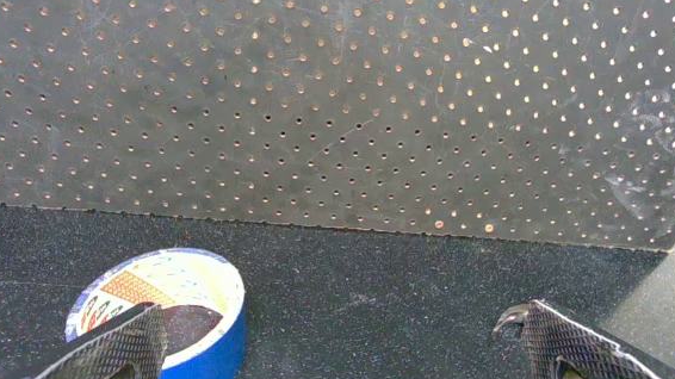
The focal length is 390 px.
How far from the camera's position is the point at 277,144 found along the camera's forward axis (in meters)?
0.333

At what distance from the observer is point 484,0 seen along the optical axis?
0.926 ft

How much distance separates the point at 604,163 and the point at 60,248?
0.468 m

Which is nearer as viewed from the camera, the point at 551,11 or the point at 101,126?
the point at 551,11

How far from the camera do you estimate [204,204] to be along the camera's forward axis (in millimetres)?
359

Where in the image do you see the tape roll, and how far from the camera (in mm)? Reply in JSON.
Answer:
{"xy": [212, 366], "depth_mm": 209}

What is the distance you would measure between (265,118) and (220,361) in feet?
0.616

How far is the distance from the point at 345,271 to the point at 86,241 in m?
0.216

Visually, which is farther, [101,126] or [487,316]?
[101,126]

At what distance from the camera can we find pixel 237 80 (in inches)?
12.15

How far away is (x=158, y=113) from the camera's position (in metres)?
0.321

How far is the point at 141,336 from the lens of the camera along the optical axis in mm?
86

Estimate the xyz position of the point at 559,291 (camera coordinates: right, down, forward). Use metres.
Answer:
(0.188, 0.086, 0.325)

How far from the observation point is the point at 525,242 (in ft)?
1.249

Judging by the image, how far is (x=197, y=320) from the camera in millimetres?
265

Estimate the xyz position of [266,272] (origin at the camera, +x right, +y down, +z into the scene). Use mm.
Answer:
(-57, 67, 315)

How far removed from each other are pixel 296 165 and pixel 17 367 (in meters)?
0.225
